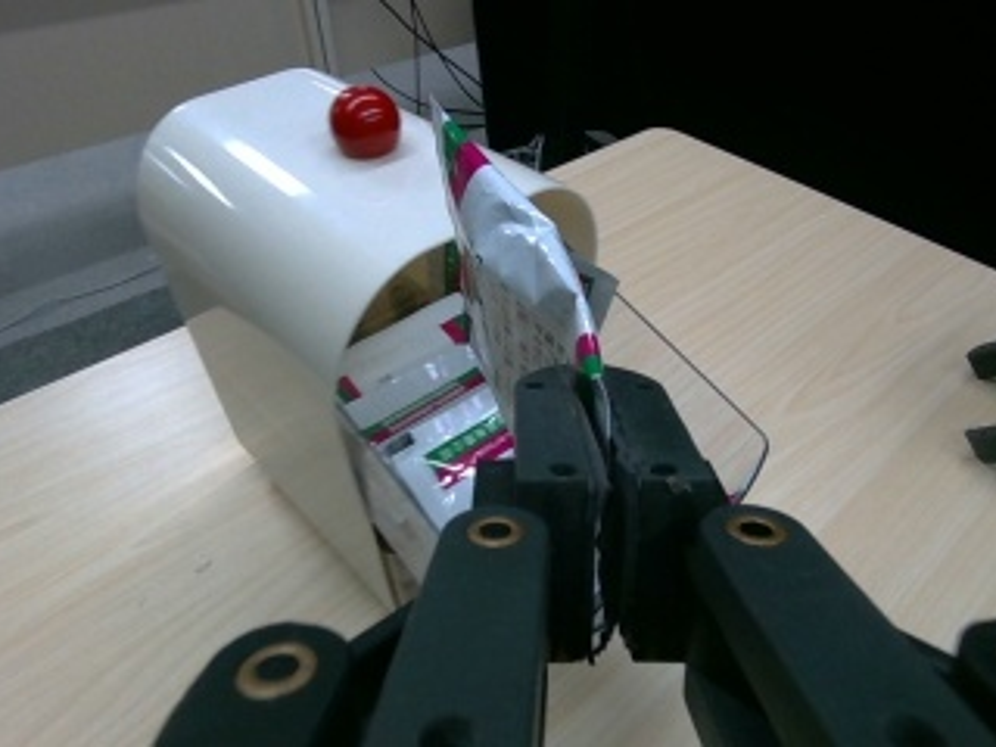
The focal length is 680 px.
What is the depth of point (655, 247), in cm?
58.5
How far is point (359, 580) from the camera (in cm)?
35.6
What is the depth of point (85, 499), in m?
0.386
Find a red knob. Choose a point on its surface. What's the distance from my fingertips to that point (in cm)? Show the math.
Where the fingertips would meet: pixel (586, 418), depth: about 11.4 cm
Red knob: pixel (365, 119), depth: about 24.0 cm
Ahead = object depth - fingertip depth = 24.0 - 11.4 = 12.6 cm
Right of the fingertips: about -6.8 cm
Down from the fingertips: about -9.8 cm
Total distance = sqrt(ahead^2 + right^2 + down^2) = sqrt(12.6^2 + (-6.8)^2 + (-9.8)^2) = 17.4 cm
